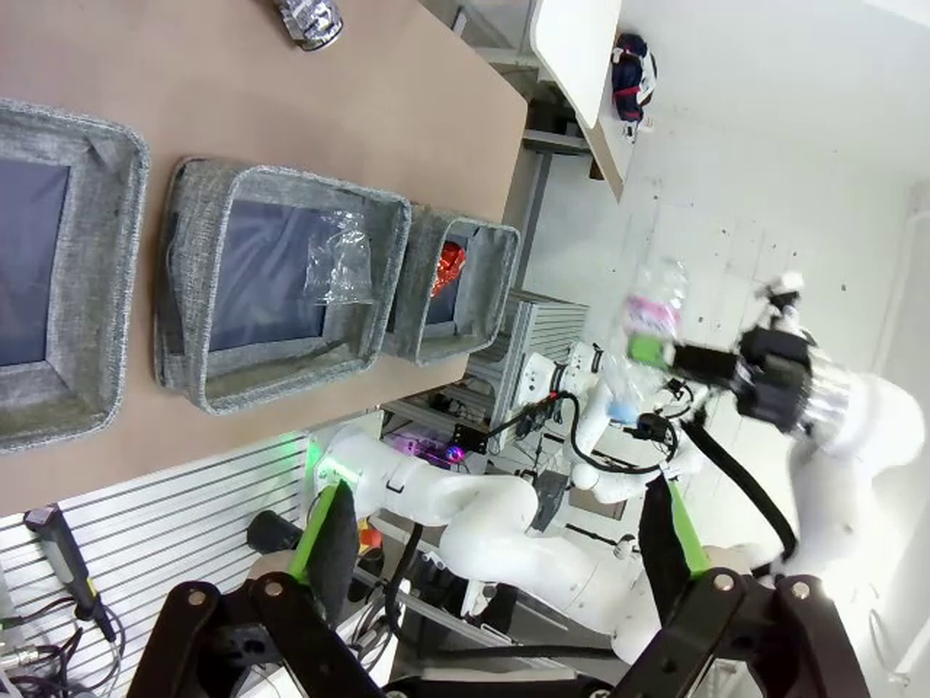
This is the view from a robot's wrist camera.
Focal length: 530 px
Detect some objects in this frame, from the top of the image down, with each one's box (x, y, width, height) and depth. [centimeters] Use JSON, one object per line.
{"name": "gray fabric basket", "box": [0, 100, 150, 355], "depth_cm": 32.3}
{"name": "gray fabric basket", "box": [155, 159, 256, 255], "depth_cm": 37.2}
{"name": "gray fabric basket", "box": [385, 206, 134, 160], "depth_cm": 99.9}
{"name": "clear plastic packaging", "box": [304, 211, 69, 94], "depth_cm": 63.6}
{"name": "red foil package", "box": [432, 241, 34, 57], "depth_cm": 81.6}
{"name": "black handheld tool", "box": [23, 505, 93, 138], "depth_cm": 44.3}

